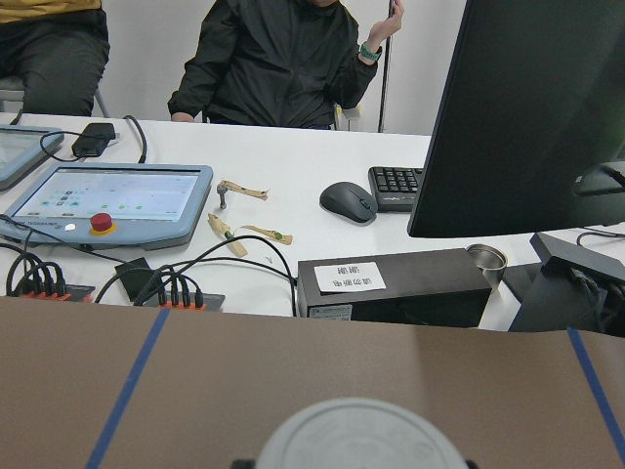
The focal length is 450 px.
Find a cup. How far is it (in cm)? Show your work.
Pixel: (491, 261)
Edges: (479, 244), (502, 277)
Size in pixels = √((502 − 479)² + (277 − 244)²) = 40 px
Physical size ≈ 5.6 cm
Depth = focal length × physical size / size in pixels = 450 × 5.6 / 40 = 63.0 cm
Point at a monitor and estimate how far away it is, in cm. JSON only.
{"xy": [525, 158], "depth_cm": 45.2}
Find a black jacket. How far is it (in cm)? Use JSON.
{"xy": [274, 63], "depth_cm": 144.9}
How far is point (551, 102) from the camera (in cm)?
41.4
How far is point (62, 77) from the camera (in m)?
1.175
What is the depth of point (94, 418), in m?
0.354
